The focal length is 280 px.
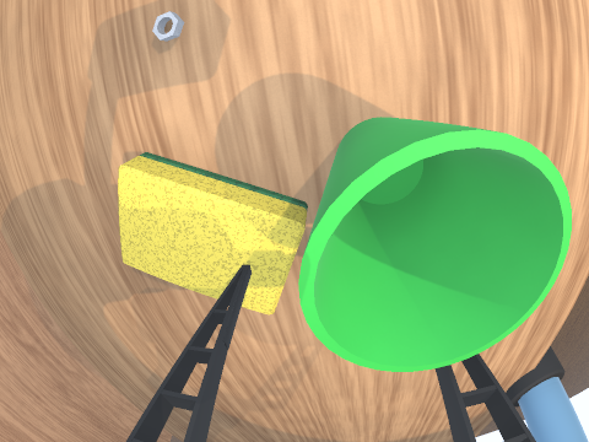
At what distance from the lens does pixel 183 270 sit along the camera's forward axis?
14.0 cm

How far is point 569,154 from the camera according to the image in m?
0.107

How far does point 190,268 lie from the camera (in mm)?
139

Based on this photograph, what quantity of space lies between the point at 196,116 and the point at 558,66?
19.9 cm

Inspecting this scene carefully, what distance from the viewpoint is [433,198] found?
111mm

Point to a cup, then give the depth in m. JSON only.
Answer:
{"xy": [431, 243], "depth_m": 0.100}

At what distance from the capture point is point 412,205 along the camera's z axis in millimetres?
122

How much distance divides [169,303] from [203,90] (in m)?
0.154

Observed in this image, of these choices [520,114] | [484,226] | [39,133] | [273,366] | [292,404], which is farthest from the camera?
[292,404]

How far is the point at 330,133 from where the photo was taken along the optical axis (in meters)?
0.124

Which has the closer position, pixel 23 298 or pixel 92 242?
pixel 92 242

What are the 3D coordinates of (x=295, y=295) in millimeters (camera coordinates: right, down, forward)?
(0, 47, 174)

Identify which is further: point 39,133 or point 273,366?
point 273,366

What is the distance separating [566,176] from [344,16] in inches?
6.42

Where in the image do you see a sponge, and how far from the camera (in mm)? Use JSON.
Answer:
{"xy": [206, 228], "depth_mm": 126}

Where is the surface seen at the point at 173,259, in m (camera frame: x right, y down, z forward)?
(-0.064, 0.020, 0.137)

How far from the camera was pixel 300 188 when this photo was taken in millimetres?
139

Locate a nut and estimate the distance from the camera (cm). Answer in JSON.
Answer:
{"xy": [162, 25], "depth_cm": 10.2}

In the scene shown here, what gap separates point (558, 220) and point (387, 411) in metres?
0.314

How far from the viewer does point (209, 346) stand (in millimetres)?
214
